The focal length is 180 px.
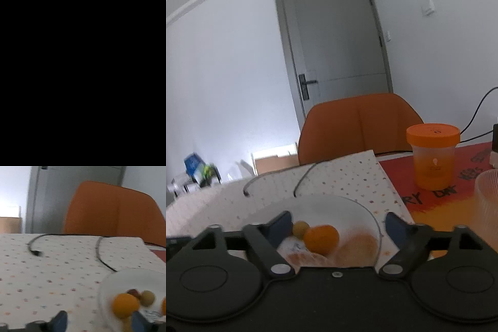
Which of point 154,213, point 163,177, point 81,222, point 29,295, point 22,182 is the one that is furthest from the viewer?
point 22,182

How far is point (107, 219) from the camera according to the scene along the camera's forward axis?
0.73 metres

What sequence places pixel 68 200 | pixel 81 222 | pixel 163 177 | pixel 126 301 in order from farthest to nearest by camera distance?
pixel 68 200 → pixel 163 177 → pixel 81 222 → pixel 126 301

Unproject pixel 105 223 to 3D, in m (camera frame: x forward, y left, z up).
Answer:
(0.725, -0.091, 0.109)

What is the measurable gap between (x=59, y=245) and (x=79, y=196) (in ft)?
0.95

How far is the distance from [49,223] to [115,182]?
30.31 inches

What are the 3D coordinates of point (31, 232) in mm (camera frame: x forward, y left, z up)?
(1685, 511, 173)

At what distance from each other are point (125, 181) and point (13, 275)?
162.8cm

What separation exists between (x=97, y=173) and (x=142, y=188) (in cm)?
46.9

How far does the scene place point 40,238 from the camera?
0.46 meters

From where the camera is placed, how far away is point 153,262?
1.472 feet

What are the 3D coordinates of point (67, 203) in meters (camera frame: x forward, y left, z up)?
(1.665, 0.153, 0.438)

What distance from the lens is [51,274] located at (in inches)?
12.80

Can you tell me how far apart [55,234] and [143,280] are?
27.6cm

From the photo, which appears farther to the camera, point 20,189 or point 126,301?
point 20,189

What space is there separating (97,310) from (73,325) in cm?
5.1

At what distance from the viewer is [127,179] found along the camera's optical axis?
1609 millimetres

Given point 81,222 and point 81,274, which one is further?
point 81,222

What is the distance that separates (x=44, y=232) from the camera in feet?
5.66

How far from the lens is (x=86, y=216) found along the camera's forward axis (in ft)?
2.19

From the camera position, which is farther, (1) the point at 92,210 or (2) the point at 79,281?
(1) the point at 92,210

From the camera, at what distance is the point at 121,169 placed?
64.53 inches

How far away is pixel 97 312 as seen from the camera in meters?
0.25
